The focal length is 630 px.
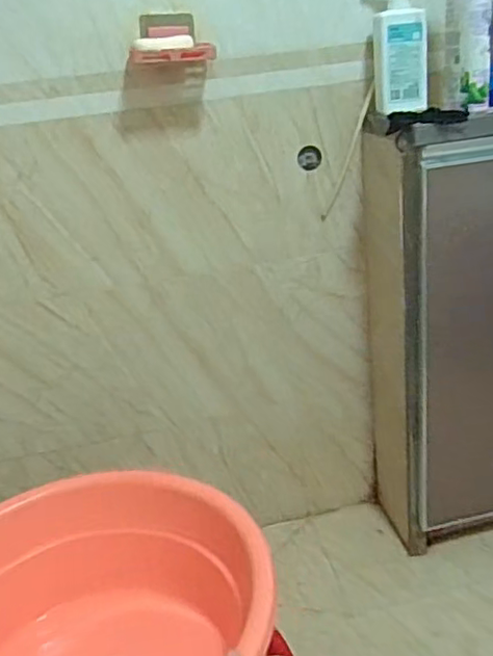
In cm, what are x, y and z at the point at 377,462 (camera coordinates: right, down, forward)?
(26.9, 27.1, 132.2)

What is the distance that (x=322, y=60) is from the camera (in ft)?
3.228

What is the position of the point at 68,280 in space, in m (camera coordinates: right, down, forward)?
(-0.301, -0.084, 1.051)

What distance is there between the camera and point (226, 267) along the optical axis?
1108mm

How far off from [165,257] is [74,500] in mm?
527

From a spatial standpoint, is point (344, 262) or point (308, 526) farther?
point (308, 526)

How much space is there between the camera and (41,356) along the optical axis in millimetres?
1095

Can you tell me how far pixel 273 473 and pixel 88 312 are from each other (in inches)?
19.23

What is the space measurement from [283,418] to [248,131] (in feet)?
1.811

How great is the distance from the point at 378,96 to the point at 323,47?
119mm

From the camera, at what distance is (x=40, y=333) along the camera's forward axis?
3.527 ft

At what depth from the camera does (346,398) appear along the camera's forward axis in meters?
1.250

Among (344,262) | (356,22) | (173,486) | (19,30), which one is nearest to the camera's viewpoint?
(173,486)

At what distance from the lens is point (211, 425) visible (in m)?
1.215

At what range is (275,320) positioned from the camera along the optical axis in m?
1.161

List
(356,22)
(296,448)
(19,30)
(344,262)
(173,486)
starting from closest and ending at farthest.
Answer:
(173,486), (19,30), (356,22), (344,262), (296,448)

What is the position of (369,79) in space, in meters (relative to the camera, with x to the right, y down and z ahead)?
(0.204, -0.413, 1.001)

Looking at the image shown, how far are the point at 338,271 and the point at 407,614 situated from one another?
599mm

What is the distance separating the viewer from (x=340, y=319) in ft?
3.867

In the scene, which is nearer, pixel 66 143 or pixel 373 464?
pixel 66 143

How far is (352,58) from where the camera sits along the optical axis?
99.0cm

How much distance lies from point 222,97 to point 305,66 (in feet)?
0.479

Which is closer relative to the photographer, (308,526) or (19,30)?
(19,30)
